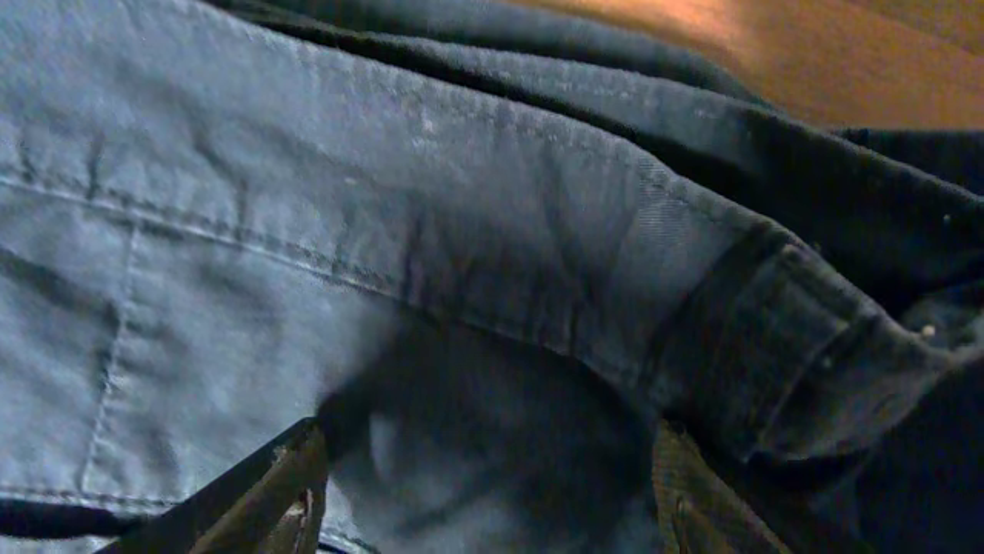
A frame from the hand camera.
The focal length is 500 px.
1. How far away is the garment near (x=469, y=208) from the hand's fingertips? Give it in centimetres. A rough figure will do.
From the end effector fingertips to the garment it is 5 cm.
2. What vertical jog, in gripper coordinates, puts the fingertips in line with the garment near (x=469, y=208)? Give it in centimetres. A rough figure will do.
For the arm to point straight at the garment near (x=469, y=208), its up/down shift in the tool frame is 4 cm up.
